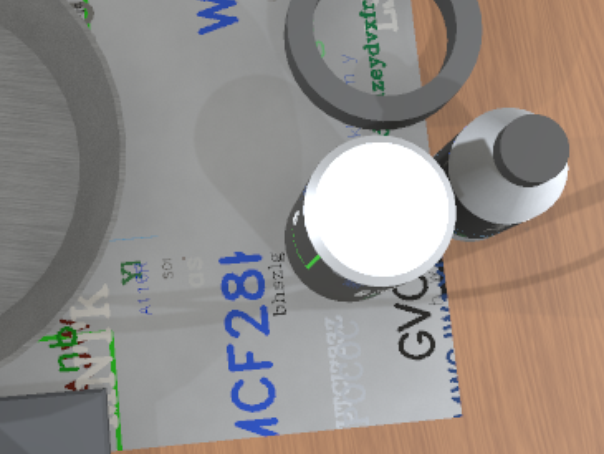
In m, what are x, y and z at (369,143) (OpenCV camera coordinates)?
(0.029, -0.036, 0.514)

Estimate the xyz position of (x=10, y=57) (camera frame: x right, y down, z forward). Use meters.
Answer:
(-0.156, -0.091, 0.623)

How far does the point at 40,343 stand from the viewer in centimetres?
61.1

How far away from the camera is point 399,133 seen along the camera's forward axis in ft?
2.103

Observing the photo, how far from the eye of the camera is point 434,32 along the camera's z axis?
0.650 metres

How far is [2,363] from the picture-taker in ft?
1.851

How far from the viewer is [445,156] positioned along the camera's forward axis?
0.572 meters

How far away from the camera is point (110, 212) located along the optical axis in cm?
57.9

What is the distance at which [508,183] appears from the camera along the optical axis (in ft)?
1.732

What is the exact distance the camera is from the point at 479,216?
55.9 centimetres

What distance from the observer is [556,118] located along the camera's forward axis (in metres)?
0.650
